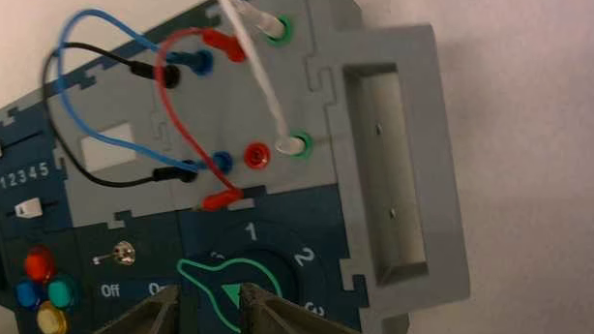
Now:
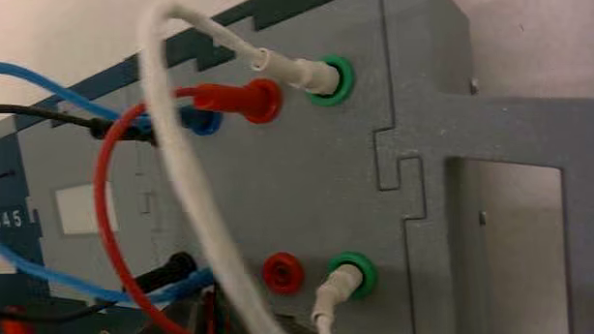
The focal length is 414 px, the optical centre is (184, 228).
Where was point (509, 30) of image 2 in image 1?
[384, 15]
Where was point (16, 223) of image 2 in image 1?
[43, 173]
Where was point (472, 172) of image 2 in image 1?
[367, 95]
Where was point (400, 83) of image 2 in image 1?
[316, 28]
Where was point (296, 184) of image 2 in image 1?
[262, 97]
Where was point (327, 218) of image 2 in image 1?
[282, 114]
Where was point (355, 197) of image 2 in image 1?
[297, 98]
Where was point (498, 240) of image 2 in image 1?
[390, 145]
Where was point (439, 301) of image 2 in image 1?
[347, 149]
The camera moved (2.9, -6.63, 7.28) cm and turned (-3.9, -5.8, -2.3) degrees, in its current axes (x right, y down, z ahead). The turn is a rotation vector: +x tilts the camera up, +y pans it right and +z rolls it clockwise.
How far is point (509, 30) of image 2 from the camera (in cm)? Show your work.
Same point in image 1: (384, 15)
Lens distortion: small
Without the rotation = (384, 15) rotated by (3.9, 5.8, 2.3) degrees = (458, -26)
Disparity in y = -26 - 30 = -56 px
Pixels from centre = -26 - 228 = -254 px
Depth = (focal length · move down - pixels from centre · move ahead) / disparity = (414 · (-6.63) - (-254) · 7.28) / (-56) = (-2744.82 - (-1849.12)) / (-56) = -895.7 / (-56) = 16.0 cm
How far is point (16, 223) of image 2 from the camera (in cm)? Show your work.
Same point in image 1: (43, 173)
Lens distortion: small
Without the rotation = (43, 173) rotated by (3.9, 5.8, 2.3) degrees = (90, 141)
Disparity in y = 141 - 223 = -82 px
Pixels from centre = 141 - 228 = -87 px
Depth = (focal length · move down - pixels from centre · move ahead) / disparity = (414 · (-6.63) - (-87) · 7.28) / (-82) = (-2744.82 - (-633.36)) / (-82) = -2111.46 / (-82) = 25.7 cm
